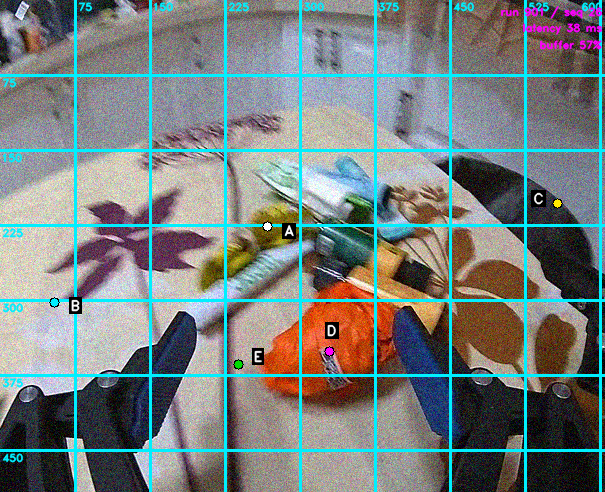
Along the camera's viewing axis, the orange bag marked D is eleven centimetres out.
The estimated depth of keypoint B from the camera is sixteen centimetres.
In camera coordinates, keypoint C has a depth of thirty-five centimetres.
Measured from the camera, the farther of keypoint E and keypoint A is keypoint A.
